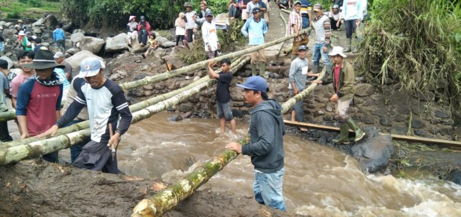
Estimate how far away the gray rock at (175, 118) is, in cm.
860.9
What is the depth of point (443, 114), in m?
6.996
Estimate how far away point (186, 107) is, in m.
8.984
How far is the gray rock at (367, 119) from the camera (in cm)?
730.9
